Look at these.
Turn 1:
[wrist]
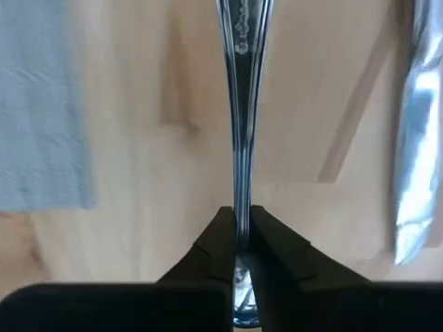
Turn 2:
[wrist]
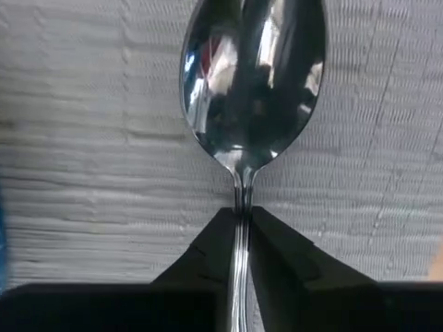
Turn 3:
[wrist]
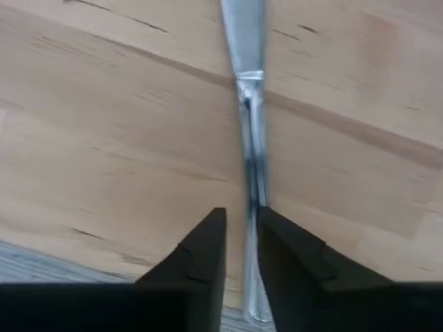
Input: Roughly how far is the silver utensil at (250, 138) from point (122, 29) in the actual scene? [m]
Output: 0.072
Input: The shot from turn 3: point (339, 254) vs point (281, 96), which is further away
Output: point (281, 96)
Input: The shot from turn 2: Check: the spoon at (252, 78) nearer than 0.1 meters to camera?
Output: yes
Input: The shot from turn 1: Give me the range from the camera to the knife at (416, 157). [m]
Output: 0.136
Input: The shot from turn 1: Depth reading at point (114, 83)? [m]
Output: 0.097
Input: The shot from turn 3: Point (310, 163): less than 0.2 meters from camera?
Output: yes
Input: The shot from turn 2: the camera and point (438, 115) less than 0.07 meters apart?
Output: no
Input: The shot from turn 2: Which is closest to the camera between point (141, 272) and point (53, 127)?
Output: point (53, 127)
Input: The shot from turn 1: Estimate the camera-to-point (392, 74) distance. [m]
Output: 0.114
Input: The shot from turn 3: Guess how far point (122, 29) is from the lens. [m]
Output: 0.126
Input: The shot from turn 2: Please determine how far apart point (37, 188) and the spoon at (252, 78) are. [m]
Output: 0.082
